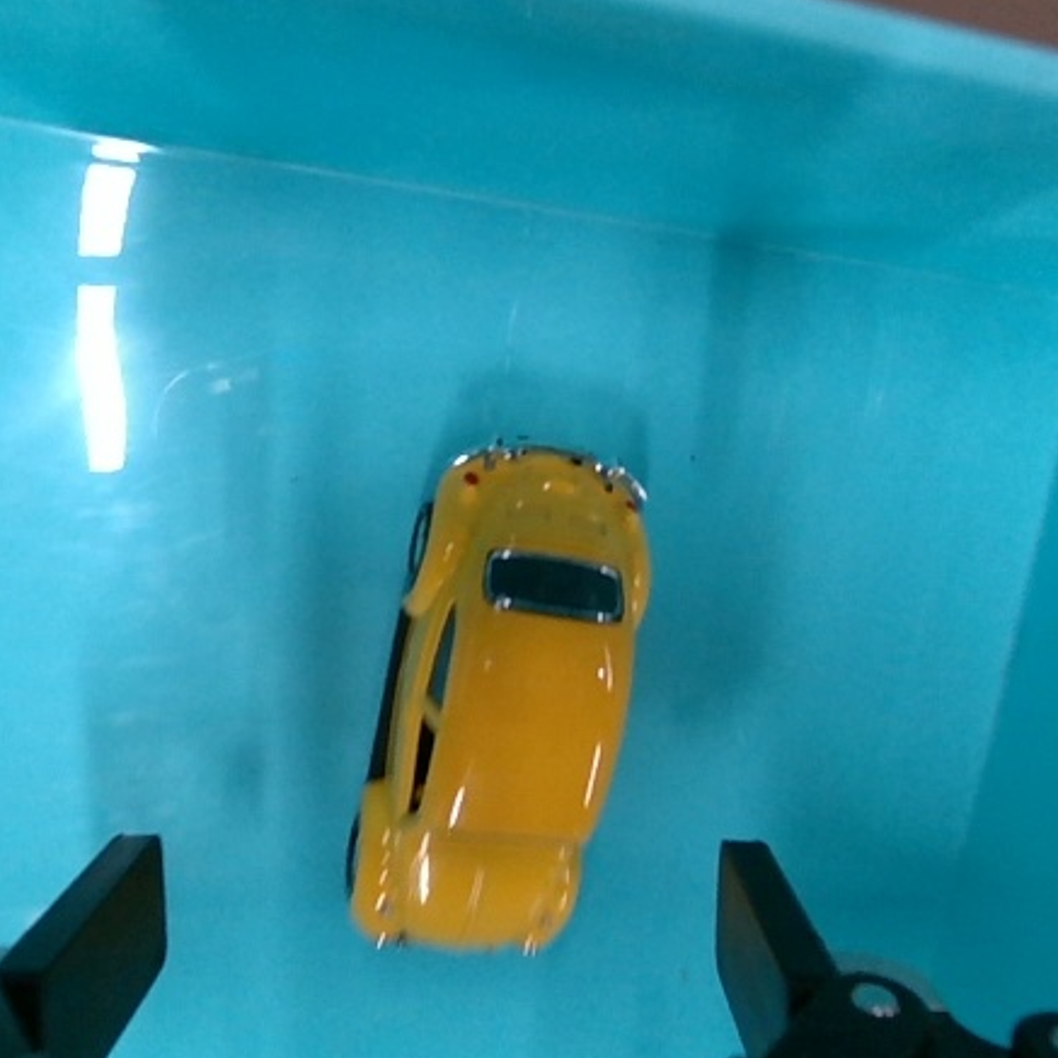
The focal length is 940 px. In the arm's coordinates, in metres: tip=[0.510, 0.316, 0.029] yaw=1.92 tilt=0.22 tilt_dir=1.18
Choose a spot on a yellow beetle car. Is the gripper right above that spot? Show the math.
Yellow beetle car: at (502, 698)
Where the gripper would land: (441, 842)
Offset right in the image ≈ 0.012 m
Offset up in the image ≈ 0.028 m
Image right, in the arm's axes = (cos(yaw), sin(yaw)) = (cos(1.92), sin(1.92)) = (-0.342, 0.940)
Image up, in the arm's axes = (-sin(yaw), cos(yaw)) = (-0.940, -0.342)
Move = offset right × image right + offset up × image up = 0.012 × (-0.342, 0.940) + 0.028 × (-0.940, -0.342) = (-0.030, 0.002) m
New position = tip + move = (0.510, 0.316) + (-0.030, 0.002) = (0.480, 0.318) m
Length of the move = √((-0.030)² + 0.002²) = 0.030 m
Lined up (within 0.02 m)? 0.030 ≥ 0.02, so no
